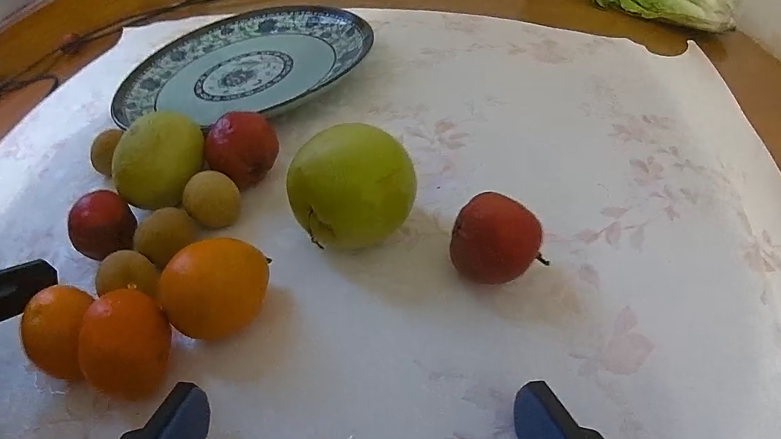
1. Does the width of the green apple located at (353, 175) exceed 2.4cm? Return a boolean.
True
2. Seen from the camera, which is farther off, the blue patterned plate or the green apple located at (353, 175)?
The blue patterned plate.
